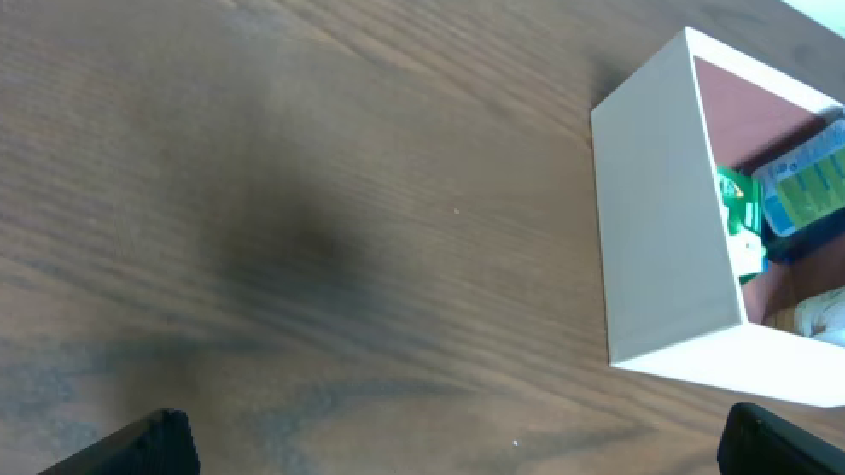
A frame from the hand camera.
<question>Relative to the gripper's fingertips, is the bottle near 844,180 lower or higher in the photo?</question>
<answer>Higher</answer>
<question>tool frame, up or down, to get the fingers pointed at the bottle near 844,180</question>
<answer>down</answer>
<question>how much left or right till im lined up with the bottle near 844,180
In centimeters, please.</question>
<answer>right by 26.1</answer>
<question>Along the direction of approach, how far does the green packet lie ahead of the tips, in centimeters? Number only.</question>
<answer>29.1</answer>
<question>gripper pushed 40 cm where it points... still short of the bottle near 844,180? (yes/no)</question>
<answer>No</answer>
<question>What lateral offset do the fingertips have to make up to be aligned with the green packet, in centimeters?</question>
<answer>right by 20.8</answer>
